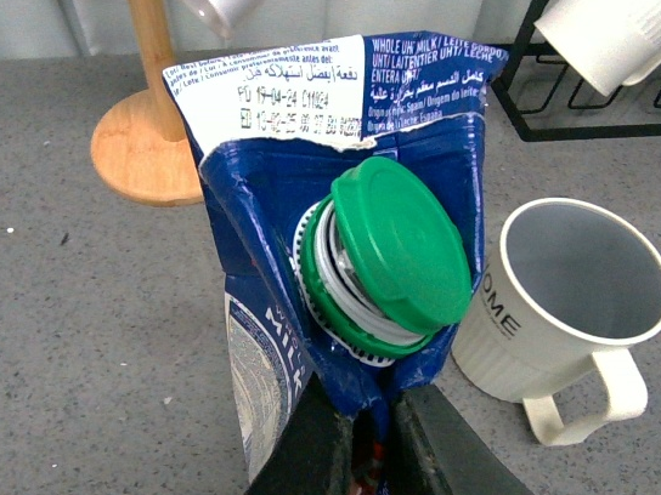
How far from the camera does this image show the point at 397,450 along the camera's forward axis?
79 mm

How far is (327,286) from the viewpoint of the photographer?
73 mm

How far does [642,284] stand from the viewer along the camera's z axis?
0.788ft

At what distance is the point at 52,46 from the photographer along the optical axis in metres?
0.441

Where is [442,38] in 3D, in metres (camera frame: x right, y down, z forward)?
(0.021, -0.039, 0.092)

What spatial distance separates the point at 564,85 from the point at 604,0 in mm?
142

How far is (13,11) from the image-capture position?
411 millimetres

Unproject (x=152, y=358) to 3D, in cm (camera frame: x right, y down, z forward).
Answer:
(-10.5, 6.6, 28.0)

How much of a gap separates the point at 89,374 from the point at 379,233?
259mm

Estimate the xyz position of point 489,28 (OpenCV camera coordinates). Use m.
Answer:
(0.172, -0.238, 0.540)

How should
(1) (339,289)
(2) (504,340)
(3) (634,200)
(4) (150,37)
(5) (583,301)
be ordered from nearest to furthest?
(1) (339,289)
(2) (504,340)
(5) (583,301)
(4) (150,37)
(3) (634,200)

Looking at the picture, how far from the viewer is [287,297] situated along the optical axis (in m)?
0.076

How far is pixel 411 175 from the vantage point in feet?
0.272

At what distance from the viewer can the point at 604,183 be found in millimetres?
412

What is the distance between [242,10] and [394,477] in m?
0.303

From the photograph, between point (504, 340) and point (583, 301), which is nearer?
point (504, 340)

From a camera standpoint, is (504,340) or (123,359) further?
(123,359)

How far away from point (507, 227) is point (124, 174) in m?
0.266

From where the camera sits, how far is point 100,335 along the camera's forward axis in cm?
28.6

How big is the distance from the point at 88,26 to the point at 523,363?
0.445 meters

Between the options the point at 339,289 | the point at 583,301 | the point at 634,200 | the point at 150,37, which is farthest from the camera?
the point at 634,200

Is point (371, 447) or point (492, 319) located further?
point (492, 319)

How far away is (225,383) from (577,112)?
15.85 inches
